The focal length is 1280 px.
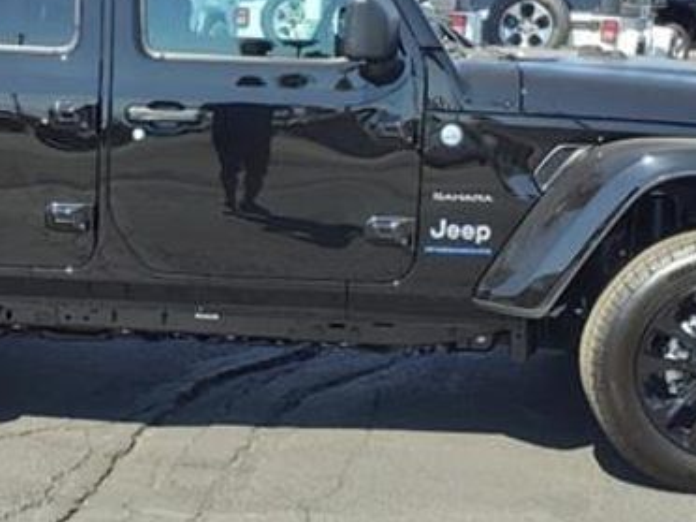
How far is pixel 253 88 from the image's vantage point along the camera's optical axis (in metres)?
4.15

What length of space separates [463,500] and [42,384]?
1857mm

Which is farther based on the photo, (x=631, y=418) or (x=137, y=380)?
(x=137, y=380)

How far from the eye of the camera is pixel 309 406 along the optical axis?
5.03 m

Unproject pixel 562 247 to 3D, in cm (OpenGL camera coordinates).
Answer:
(67, 4, -416)

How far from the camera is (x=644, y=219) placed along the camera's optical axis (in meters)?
4.55

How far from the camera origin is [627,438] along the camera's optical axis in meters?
4.29

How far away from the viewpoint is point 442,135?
4241 mm

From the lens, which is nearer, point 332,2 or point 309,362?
point 332,2

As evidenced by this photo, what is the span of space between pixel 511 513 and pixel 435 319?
68 cm

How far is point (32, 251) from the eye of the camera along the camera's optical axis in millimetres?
4270

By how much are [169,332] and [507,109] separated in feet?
4.47

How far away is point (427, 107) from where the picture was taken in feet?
13.9

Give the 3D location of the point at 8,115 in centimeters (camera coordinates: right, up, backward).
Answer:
(-112, 48, -412)

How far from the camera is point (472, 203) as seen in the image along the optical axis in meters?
4.29

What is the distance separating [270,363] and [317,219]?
141cm

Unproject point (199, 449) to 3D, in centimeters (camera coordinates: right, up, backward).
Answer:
(-52, -66, -451)

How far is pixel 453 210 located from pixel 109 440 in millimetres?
1473

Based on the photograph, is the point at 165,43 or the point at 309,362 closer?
the point at 165,43

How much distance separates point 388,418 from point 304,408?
0.33 meters

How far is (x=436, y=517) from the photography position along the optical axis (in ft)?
13.4
